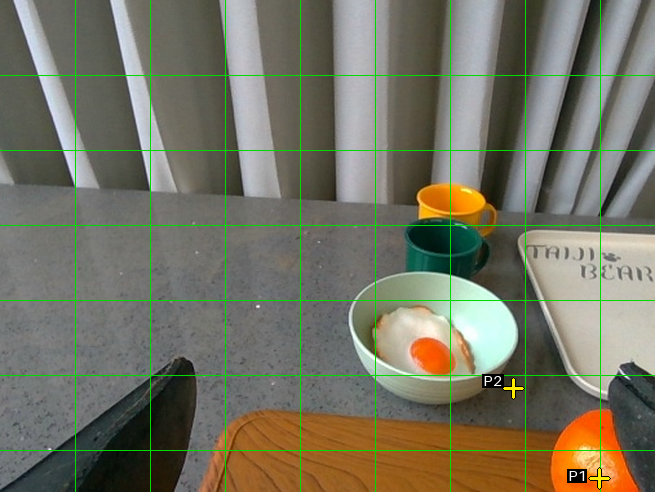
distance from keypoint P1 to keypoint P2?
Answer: 0.141 m
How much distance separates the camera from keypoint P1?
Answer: 0.268 m
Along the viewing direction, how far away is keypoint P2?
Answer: 0.408 m
